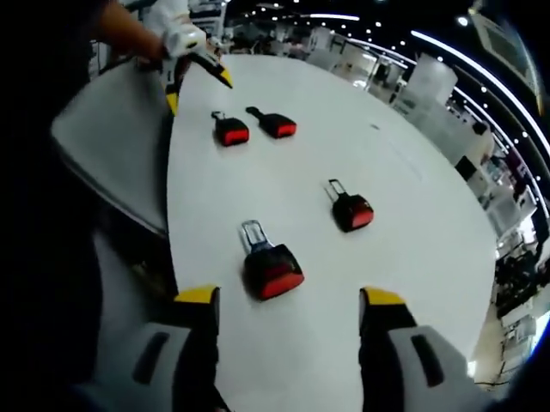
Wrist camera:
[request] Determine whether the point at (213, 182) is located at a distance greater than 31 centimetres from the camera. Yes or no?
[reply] no
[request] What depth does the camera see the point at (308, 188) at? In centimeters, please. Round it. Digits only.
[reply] 27
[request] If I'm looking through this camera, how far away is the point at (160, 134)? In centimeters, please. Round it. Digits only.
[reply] 29
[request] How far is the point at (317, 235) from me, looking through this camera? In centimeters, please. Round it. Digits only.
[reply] 22
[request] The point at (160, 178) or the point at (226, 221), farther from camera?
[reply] point at (160, 178)
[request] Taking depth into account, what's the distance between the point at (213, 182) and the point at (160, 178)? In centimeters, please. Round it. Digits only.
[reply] 10
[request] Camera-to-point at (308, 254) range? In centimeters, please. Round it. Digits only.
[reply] 21
